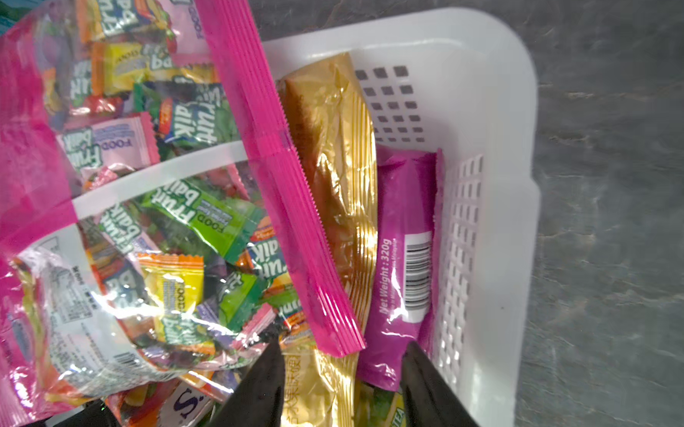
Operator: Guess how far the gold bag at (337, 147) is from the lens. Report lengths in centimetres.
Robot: 12.4
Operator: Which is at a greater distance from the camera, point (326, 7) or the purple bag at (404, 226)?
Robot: point (326, 7)
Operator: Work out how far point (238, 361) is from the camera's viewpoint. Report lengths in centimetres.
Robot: 12.3
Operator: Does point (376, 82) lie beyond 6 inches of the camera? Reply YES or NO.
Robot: NO
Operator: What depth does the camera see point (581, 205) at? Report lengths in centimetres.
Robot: 16.7
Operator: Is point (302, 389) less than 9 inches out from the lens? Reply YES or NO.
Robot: YES
